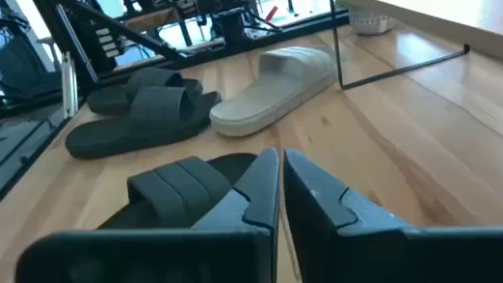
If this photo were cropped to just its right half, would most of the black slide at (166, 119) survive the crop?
no
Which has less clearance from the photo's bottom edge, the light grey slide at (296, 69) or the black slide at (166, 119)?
the black slide
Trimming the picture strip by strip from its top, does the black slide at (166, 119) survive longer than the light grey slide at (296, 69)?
yes
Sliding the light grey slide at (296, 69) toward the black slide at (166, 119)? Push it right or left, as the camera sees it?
left
